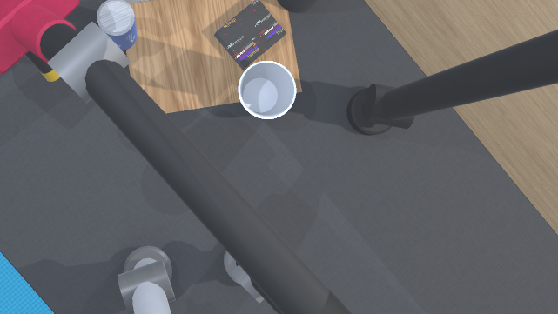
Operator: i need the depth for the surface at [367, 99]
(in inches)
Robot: 42.8
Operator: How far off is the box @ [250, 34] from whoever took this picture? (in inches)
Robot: 44.3
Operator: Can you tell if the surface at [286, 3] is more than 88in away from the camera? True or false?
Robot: False.
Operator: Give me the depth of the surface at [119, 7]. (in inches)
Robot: 38.9
